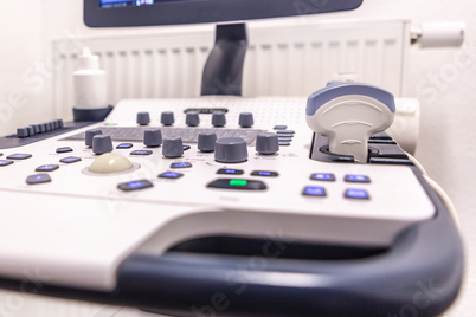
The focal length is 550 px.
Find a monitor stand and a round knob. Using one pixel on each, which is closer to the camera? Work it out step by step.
Monitor stand: at (226, 62), depth ≈ 93.6 cm
Round knob: at (110, 163), depth ≈ 58.1 cm
Depths: 58.1 < 93.6
Closer: round knob
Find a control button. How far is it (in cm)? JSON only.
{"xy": [238, 185], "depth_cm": 51.8}
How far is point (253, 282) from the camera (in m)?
0.409
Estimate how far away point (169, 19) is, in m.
0.900
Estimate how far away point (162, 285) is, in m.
0.418
